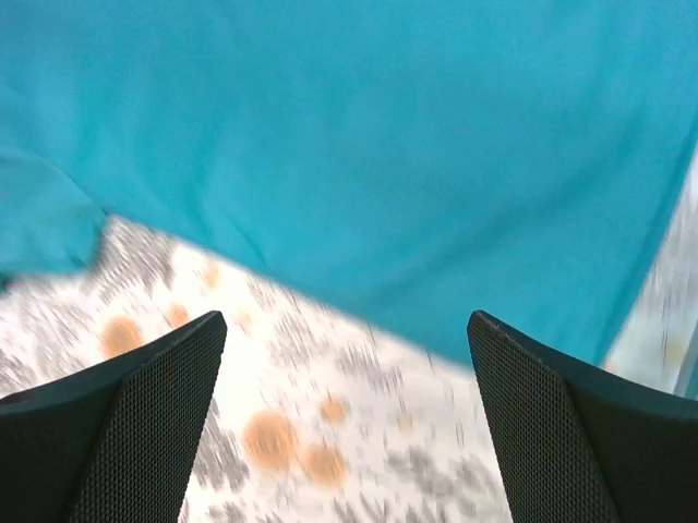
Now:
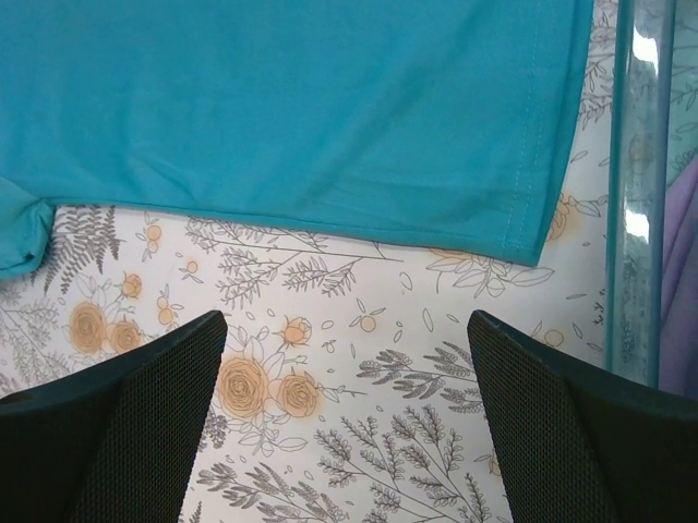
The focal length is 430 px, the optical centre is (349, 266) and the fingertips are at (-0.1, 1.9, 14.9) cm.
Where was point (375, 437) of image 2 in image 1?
[387, 517]
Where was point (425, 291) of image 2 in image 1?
[464, 406]
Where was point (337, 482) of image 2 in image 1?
out of view
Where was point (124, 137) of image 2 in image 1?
[202, 175]
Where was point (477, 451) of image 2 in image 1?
out of view
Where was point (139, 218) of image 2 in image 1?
[199, 256]
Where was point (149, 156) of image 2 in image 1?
[224, 202]
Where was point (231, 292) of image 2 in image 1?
[279, 354]
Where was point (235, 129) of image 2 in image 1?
[318, 205]
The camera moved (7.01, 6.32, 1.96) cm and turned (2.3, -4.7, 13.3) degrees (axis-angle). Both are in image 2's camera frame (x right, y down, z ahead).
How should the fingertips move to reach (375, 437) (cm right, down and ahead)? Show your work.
In image 1: (387, 517)
Lens distortion: small
With the camera's turn undone = (387, 517) rotated by (-2.3, 4.7, -13.3) degrees = (485, 525)
Shift in x = 485 - 375 = 110 px
Pixels from centre = 485 - 349 = 136 px
Depth = (focal length · move right - pixels from centre · move ahead) / shift = (430 · 7.01 - 136 · 1.96) / 110 = (3014.3 - 266.56) / 110 = 2747.74 / 110 = 25.0 cm
Right of the camera = (x - centre x) · depth / focal length = (375 - 349) · 25.0 / 430 = 1.5 cm
Down from the camera = (y - centre y) · depth / focal length = (437 - 266) · 25.0 / 430 = 9.9 cm
Offset = (right, down, depth) - fingertips = (1.5, 9.9, 25.0) - (-0.1, 1.9, 14.9) = (1.6, 8.0, 10.1) cm
Between the fingers? no
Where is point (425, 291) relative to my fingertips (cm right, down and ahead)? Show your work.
In image 1: (464, 406)
Lens distortion: small
With the camera's turn undone = (464, 406) rotated by (-2.3, 4.7, -13.3) degrees = (537, 394)
Shift in x = 537 - 425 = 112 px
Pixels from centre = 537 - 349 = 188 px
Depth = (focal length · move right - pixels from centre · move ahead) / shift = (430 · 7.01 - 188 · 1.96) / 112 = (3014.3 - 368.48) / 112 = 2645.82 / 112 = 23.6 cm
Right of the camera = (x - centre x) · depth / focal length = (425 - 349) · 23.6 / 430 = 4.2 cm
Down from the camera = (y - centre y) · depth / focal length = (291 - 266) · 23.6 / 430 = 1.4 cm
Offset = (right, down, depth) - fingertips = (4.2, 1.4, 23.6) - (-0.1, 1.9, 14.9) = (4.3, -0.5, 8.7) cm
Between the fingers? no
